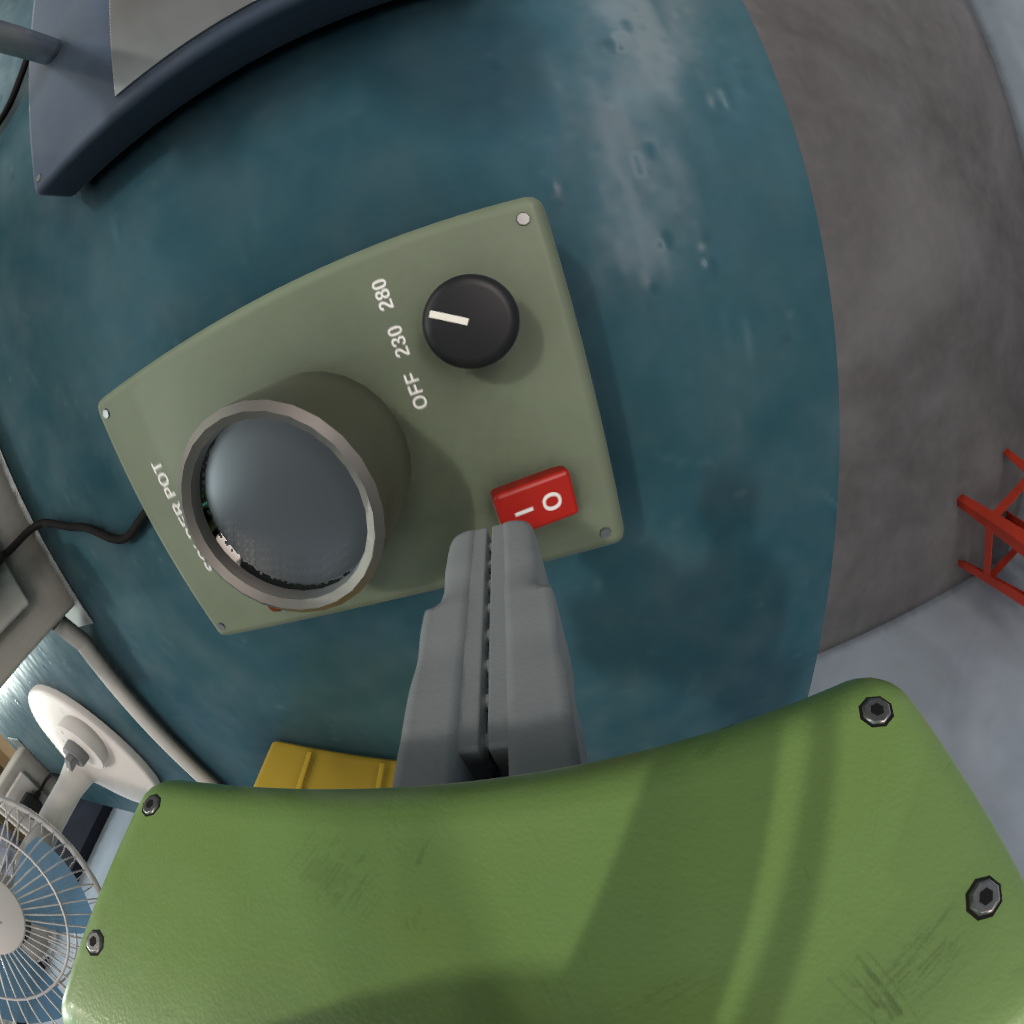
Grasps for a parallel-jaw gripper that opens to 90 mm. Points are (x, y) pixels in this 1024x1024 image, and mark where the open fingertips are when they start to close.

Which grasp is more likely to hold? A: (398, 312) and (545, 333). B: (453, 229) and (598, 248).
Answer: A

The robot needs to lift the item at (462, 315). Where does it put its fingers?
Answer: [[425, 258], [519, 383]]

